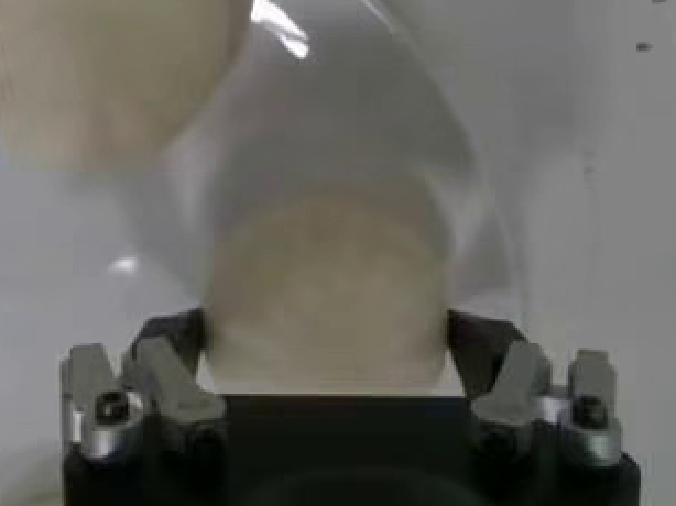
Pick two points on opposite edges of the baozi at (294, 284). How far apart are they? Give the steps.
Real size ≈ 7.7 cm
Edge pixels: (208, 284), (448, 284)
Size in the image = 448 - 208 = 240 px
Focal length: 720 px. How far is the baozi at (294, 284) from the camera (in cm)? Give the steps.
Distance from the camera = focal length × real size / size in the image = 720 × 7.7 / 240 = 23.1 cm
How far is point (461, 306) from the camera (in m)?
0.25
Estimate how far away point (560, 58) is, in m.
0.26
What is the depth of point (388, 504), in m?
0.13
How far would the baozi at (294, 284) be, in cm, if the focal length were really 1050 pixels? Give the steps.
Distance from the camera = focal length × real size / size in the image = 1050 × 7.7 / 240 = 33.7 cm
